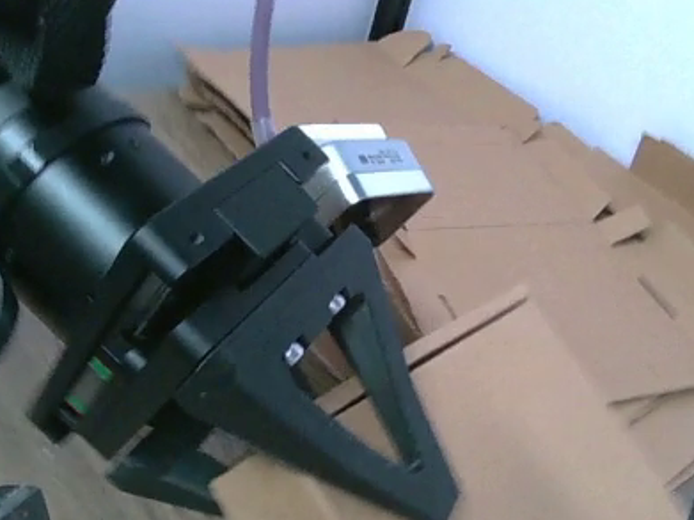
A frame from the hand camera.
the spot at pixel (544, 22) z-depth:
72.9 centimetres
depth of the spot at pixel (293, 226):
16.4 centimetres
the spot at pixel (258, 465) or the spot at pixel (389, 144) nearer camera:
The spot at pixel (258, 465)
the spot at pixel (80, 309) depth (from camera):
16.7 centimetres
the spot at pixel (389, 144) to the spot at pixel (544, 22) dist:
57.0 centimetres
